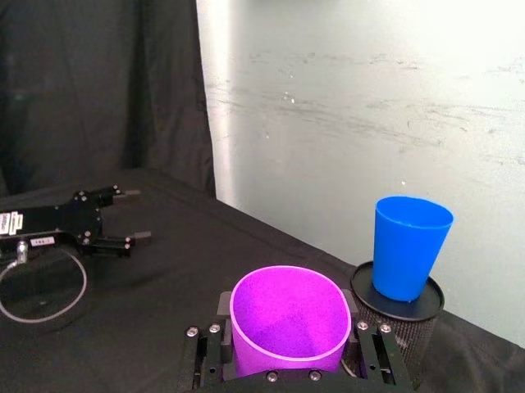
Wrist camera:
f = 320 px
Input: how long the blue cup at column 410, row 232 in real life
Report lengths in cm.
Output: 9.7 cm
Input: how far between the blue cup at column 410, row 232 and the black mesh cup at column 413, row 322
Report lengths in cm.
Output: 7.9 cm
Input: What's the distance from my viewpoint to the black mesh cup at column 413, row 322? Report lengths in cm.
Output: 26.9 cm
